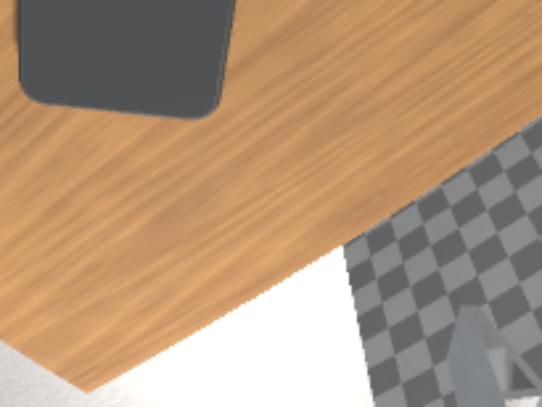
Operator: Find the distance between point (392, 276) and the camera. In cm, please.
Robot: 76.9
Operator: I want to know how far point (165, 25) is from the camera. In cm, please.
Robot: 22.1
Operator: Point (408, 3) vs point (183, 186): is the first one farther from the camera? Answer yes or no.
Robot: no
Operator: How much extra distance from the camera does point (17, 336) have compared with point (62, 35)? In cm, please.
Robot: 10.8
Operator: From the camera, how far is point (506, 122)? In cm, please.
Robot: 26.6
